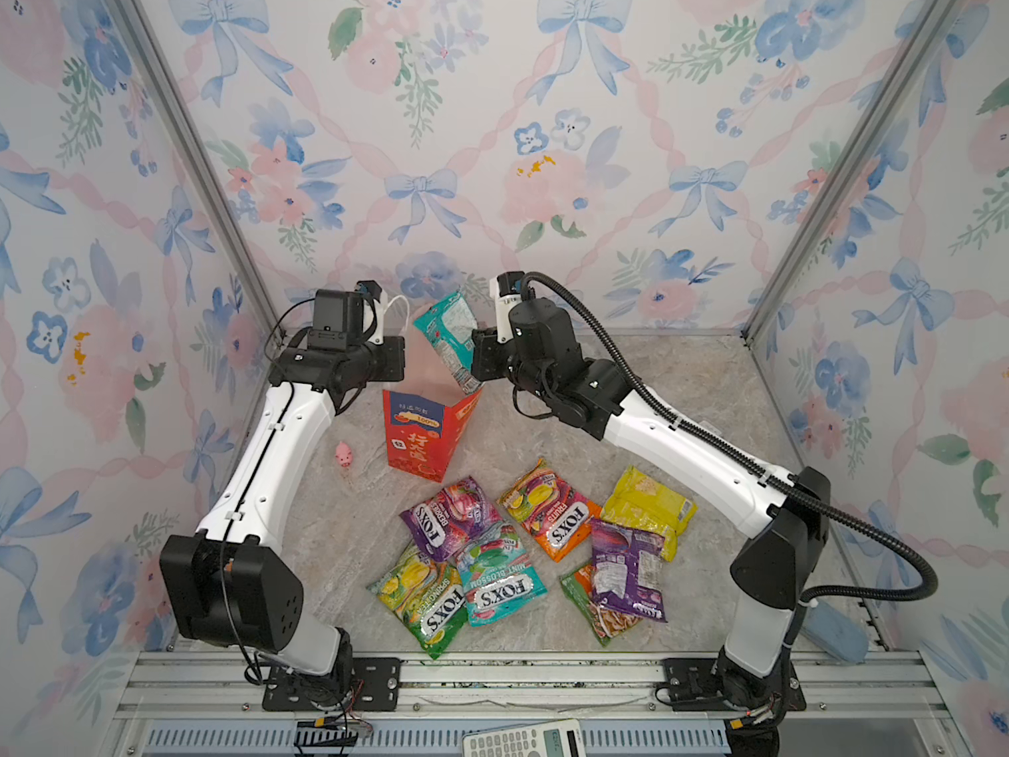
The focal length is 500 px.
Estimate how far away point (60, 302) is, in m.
0.618
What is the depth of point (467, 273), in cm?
114.7
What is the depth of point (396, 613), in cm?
79.8
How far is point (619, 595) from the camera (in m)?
0.814
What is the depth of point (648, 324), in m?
1.268
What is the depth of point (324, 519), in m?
0.927
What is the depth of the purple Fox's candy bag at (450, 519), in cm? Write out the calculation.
Real size ≈ 10.4 cm
Edge pixels: (435, 494), (465, 544)
Size in the image = √((465 - 435)² + (544 - 494)²) = 58 px
Distance = focal length × real size / size in the image = 500 × 10.4 / 58 = 89.7 cm
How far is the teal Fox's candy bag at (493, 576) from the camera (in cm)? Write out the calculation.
Real size ≈ 11.9 cm
Edge pixels: (476, 542), (510, 609)
Size in the image = √((510 - 476)² + (609 - 542)²) = 75 px
Distance = focal length × real size / size in the image = 500 × 11.9 / 75 = 79.3 cm
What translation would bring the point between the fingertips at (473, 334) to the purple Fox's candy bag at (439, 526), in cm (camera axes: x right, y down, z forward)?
-6.2, 32.6, 10.4
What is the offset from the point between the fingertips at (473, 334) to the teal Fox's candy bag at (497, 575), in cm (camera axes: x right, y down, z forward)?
3.8, 39.5, 6.2
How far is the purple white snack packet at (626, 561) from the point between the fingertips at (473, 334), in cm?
46.1
